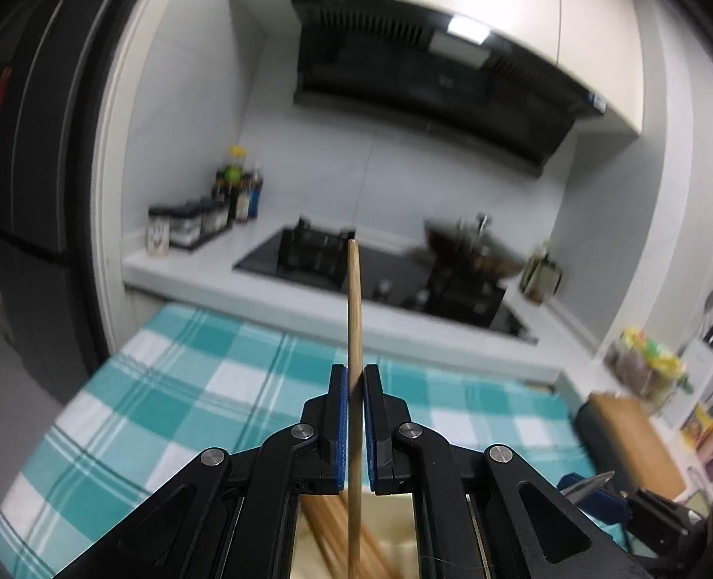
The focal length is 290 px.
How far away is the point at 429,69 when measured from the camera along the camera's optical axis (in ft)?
2.113

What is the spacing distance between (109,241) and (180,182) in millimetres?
285

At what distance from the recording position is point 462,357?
1.741 feet

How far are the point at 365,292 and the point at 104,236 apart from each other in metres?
0.579

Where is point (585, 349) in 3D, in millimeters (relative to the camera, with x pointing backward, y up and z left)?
(-679, -176, -706)

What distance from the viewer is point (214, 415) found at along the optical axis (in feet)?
1.057

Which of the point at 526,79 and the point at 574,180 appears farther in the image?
the point at 574,180

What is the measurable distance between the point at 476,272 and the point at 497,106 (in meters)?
0.533

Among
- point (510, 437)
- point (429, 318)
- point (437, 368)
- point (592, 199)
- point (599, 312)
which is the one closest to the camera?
point (510, 437)

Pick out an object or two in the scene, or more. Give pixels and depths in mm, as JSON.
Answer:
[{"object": "single wooden chopstick", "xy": [353, 308], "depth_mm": 146}]

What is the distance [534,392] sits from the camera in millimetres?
525

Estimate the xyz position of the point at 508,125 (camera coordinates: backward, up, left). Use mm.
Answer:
(-720, 519, -478)

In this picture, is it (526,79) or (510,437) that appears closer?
(510,437)

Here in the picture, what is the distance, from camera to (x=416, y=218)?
1013 mm

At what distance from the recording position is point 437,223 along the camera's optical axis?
79.1cm

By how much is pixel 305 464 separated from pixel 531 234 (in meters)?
1.204

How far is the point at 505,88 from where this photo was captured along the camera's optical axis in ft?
2.068

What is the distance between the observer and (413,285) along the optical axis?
0.757m
